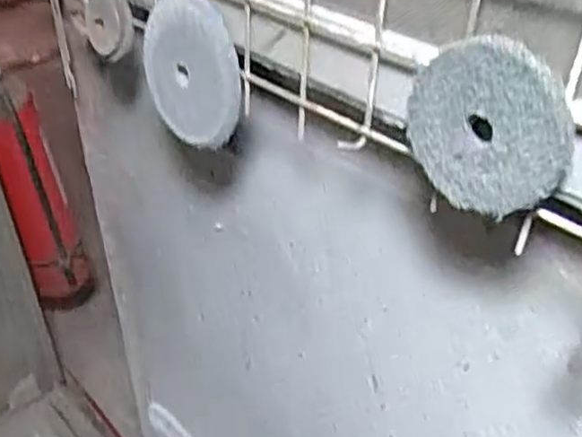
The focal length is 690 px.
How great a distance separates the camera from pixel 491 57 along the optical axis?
34.3 centimetres

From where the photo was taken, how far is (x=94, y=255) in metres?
1.83

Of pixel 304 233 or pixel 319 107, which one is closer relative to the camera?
pixel 319 107

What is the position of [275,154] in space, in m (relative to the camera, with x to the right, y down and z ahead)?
(-0.015, -0.051, 0.576)

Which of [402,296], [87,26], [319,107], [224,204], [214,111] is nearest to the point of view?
[319,107]

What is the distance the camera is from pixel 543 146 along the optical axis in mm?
343

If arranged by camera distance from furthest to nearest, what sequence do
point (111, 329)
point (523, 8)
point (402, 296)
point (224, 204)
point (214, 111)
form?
1. point (111, 329)
2. point (224, 204)
3. point (402, 296)
4. point (214, 111)
5. point (523, 8)

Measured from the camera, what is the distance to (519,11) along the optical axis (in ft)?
1.16

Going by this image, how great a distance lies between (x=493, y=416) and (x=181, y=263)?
1.349ft

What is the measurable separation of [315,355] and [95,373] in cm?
146.1

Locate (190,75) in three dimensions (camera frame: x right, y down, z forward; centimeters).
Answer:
(-7.7, -10.6, 52.2)

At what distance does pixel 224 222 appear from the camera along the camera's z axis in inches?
27.77

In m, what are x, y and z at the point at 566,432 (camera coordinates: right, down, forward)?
(0.187, 0.149, 0.489)

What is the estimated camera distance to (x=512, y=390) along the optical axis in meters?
0.51

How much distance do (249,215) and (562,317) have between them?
0.31m

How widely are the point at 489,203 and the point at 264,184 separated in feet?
0.91

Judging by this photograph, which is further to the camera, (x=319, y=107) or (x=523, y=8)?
(x=319, y=107)

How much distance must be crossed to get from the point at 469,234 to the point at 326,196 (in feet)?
0.42

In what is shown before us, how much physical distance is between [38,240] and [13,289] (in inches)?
4.94

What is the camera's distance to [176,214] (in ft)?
2.51

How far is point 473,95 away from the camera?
1.170ft

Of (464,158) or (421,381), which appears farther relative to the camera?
(421,381)

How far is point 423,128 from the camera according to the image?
15.25 inches
